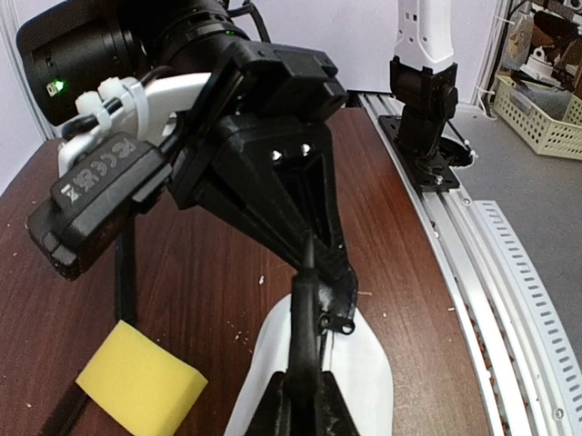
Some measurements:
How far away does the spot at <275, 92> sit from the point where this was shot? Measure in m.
0.117 m

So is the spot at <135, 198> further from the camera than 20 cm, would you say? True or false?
false

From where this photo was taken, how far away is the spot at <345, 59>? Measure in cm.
53.5 cm

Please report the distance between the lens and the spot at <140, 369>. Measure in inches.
7.6 in

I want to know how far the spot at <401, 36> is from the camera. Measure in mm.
303 mm

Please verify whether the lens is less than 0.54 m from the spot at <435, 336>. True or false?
true

